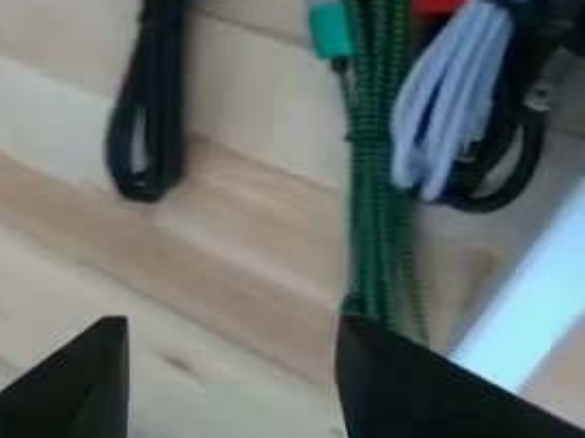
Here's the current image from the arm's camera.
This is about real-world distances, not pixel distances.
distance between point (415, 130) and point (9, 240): 0.218 metres
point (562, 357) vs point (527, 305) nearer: Point (527, 305)
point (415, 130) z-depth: 0.197 metres
